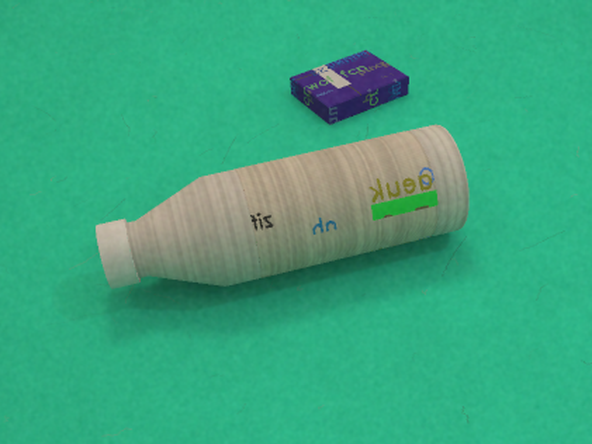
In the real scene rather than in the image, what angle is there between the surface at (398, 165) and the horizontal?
27°
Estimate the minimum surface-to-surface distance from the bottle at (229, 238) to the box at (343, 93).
8.0 centimetres
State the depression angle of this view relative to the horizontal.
40°
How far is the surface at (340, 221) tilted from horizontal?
69°
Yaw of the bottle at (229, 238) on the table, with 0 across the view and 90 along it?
15°
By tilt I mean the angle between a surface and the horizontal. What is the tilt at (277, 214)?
48°
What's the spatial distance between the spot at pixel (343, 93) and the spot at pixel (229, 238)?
17.0 centimetres
